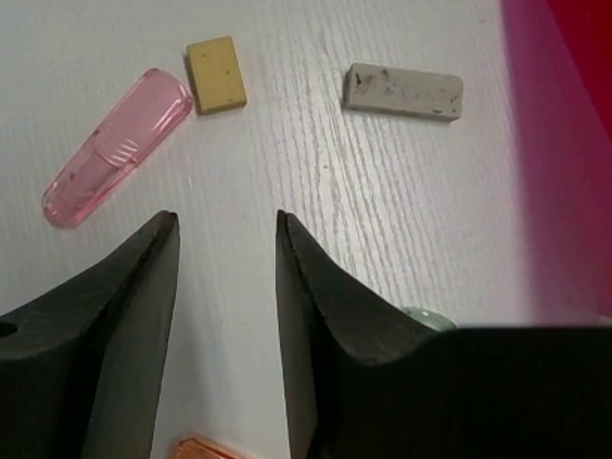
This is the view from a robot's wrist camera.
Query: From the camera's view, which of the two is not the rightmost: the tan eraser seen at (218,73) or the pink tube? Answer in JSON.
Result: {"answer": "the pink tube"}
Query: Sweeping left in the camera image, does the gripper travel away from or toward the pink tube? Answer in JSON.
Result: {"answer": "toward"}
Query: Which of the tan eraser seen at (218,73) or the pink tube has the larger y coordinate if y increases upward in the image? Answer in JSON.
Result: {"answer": "the tan eraser"}
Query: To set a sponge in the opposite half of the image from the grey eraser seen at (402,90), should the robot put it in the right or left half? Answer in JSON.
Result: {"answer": "left"}
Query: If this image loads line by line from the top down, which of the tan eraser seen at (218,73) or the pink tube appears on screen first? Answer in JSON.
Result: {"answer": "the tan eraser"}
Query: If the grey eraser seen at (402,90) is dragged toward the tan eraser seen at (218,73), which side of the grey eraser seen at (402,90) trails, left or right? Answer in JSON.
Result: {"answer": "right"}
